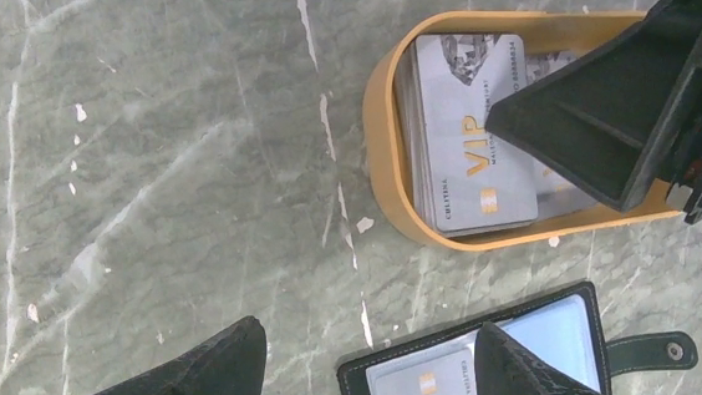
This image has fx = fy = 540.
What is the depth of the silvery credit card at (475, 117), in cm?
24.1
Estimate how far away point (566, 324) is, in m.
0.297
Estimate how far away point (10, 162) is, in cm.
20.8
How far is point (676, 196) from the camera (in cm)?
19.3
